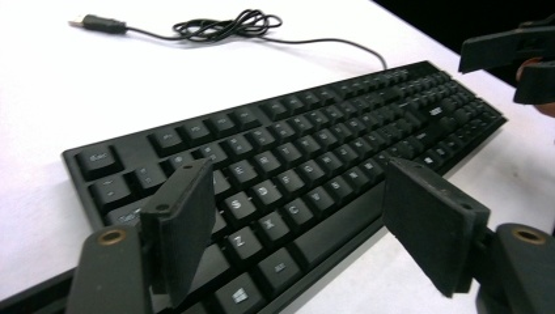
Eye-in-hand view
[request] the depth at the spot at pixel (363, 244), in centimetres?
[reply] 18.3 cm
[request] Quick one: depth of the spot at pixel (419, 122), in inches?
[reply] 10.5 in
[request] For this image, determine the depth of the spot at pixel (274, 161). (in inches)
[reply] 7.1 in
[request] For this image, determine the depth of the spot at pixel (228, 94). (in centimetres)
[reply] 24.5 cm
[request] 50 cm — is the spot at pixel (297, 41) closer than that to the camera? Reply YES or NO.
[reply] YES
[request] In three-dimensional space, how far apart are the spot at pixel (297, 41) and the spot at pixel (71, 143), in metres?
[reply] 0.253 m
